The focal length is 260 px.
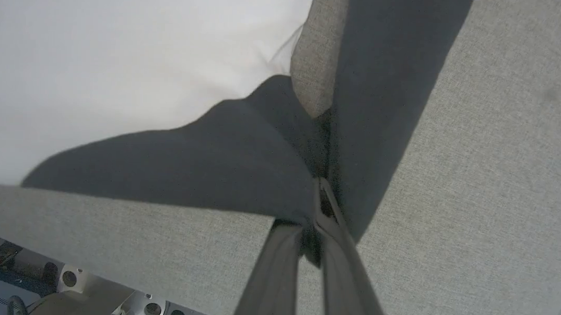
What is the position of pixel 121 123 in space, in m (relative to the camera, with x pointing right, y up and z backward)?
(-0.104, 0.022, -0.174)

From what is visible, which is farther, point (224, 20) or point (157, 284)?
point (157, 284)

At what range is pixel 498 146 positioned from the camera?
168 millimetres

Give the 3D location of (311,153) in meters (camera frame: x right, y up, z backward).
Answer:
(0.019, 0.002, -0.160)

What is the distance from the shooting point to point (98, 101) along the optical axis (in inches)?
6.75

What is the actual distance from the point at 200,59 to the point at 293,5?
0.221 ft

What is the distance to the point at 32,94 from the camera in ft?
0.556

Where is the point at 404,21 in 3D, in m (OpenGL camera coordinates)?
(0.074, 0.082, -0.148)

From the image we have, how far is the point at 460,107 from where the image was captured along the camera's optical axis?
0.537 ft

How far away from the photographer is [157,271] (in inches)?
7.59

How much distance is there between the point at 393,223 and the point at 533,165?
0.366 ft

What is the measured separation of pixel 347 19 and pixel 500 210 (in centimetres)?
17.4

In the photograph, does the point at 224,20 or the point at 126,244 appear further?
the point at 126,244

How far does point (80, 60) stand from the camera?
166 millimetres

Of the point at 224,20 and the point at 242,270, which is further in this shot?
the point at 242,270

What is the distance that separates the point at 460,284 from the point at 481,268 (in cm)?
2.0

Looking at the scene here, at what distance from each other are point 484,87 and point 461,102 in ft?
0.063

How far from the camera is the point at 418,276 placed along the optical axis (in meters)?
0.185

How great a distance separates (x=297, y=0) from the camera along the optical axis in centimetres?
15.6

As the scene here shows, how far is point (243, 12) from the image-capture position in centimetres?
15.7

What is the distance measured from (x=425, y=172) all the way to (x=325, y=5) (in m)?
0.129
